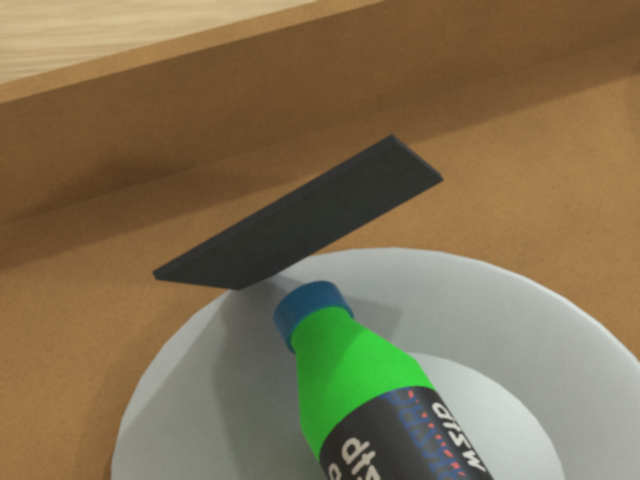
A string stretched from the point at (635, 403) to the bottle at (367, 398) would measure 13 centimetres.
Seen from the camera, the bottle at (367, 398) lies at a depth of 43 centimetres.
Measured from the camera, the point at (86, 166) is 55 centimetres away.
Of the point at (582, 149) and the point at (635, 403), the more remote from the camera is the point at (582, 149).
